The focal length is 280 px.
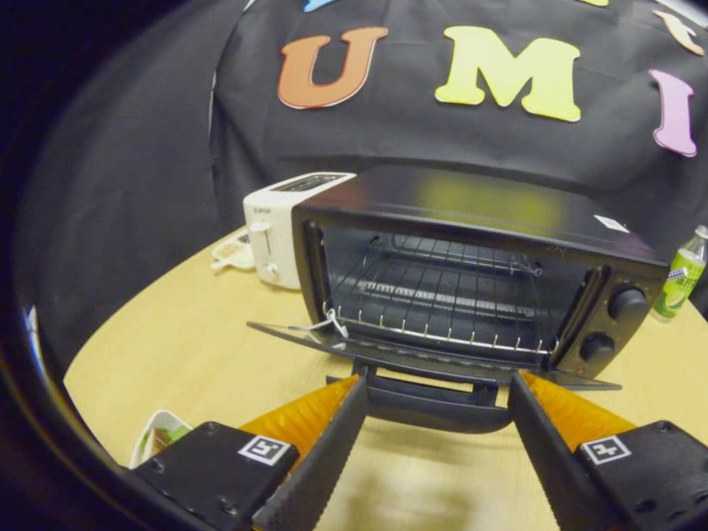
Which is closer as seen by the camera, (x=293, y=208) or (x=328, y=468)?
(x=328, y=468)

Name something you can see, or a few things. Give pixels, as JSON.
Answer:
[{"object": "dropped-open door", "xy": [397, 350]}, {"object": "toaster oven", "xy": [477, 275]}, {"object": "food", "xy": [161, 434]}]

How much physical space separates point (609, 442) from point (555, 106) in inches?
29.09

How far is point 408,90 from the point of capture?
0.55 metres

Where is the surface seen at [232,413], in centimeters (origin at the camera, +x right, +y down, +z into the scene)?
(-14.4, 16.8, 23.5)

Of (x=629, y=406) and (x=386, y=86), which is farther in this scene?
(x=386, y=86)

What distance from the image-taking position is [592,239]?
0.542ft

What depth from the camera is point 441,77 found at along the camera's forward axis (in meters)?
0.51

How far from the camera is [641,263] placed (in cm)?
13.3

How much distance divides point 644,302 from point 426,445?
0.25 m

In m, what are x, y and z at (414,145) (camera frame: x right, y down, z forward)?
(0.125, -0.327, 0.600)

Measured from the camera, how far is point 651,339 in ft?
0.77

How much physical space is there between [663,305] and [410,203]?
495mm

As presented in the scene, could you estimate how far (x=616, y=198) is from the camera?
0.45 metres

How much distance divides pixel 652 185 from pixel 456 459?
2.746 ft

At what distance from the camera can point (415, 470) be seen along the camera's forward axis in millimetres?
179

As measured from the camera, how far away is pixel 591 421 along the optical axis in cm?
6.1
